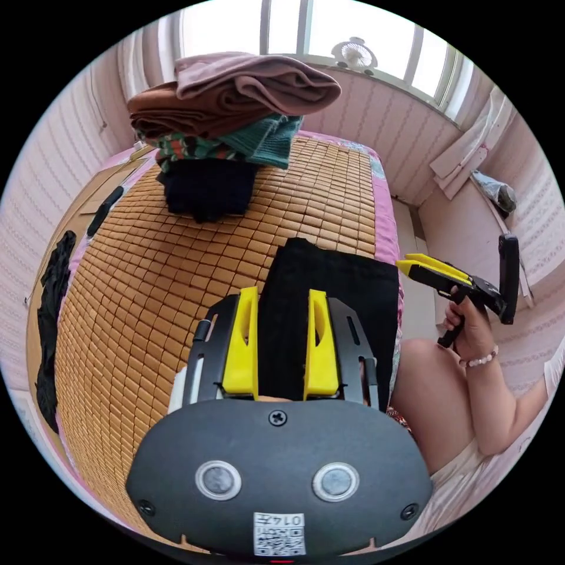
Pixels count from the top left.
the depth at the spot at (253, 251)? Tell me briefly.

27.5cm.

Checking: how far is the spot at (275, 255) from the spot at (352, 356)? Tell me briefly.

Roughly 22.3cm in a straight line.

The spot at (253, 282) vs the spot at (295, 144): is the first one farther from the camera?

nope

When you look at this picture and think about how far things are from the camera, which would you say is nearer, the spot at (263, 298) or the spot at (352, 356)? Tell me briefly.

Going with the spot at (352, 356).

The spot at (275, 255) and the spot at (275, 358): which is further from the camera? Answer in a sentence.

The spot at (275, 255) is the more distant one.

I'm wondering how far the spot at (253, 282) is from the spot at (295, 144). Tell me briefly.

Somewhere around 55.5cm.

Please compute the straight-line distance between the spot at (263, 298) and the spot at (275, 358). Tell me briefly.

Approximately 8.8cm.

